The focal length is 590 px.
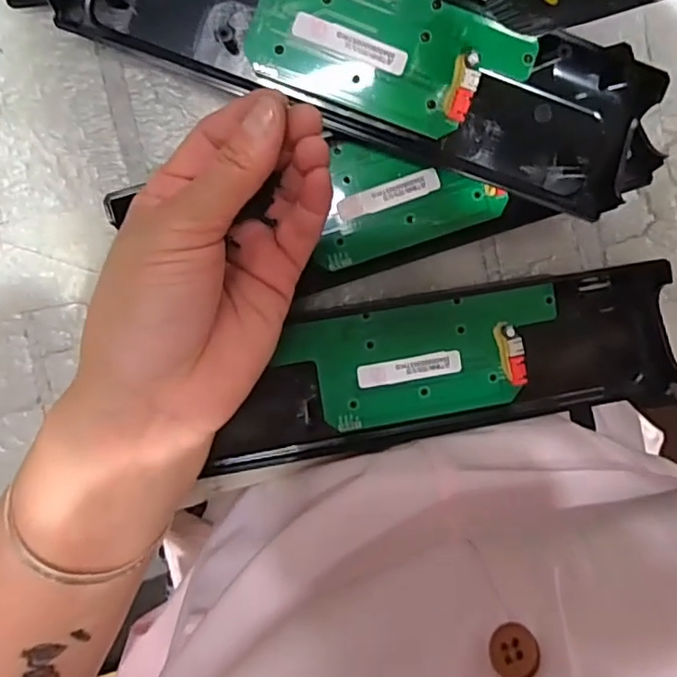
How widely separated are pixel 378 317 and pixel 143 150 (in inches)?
5.25

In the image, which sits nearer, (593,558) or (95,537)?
(593,558)

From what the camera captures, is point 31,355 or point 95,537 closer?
point 95,537

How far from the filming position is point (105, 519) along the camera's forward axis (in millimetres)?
207

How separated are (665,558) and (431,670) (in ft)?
0.223

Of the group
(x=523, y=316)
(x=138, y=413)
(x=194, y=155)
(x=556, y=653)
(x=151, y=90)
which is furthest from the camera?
(x=523, y=316)

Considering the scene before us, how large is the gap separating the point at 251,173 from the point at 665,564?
0.163 meters

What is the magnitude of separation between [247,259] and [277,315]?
0.081ft

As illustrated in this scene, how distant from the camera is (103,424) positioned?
19.3 cm

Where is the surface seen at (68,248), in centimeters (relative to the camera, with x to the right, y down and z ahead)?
(-12.3, -4.3, 26.6)

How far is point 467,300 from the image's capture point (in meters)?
0.279

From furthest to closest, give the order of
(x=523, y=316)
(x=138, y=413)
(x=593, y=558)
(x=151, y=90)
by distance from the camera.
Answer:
(x=523, y=316) > (x=151, y=90) > (x=138, y=413) > (x=593, y=558)

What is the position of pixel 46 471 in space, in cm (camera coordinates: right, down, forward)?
(-9.5, 4.1, 20.4)

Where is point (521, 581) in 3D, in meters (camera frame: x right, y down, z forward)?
(0.047, 0.060, 0.163)

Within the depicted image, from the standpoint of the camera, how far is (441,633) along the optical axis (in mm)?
159

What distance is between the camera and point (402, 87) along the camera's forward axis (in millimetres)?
233

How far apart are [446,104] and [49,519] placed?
21.0 centimetres

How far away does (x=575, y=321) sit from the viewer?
40.1 centimetres

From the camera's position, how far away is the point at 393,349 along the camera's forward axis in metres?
0.280

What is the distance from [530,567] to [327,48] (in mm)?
197

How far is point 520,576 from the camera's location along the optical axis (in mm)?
165

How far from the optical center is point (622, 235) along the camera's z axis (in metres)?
0.289
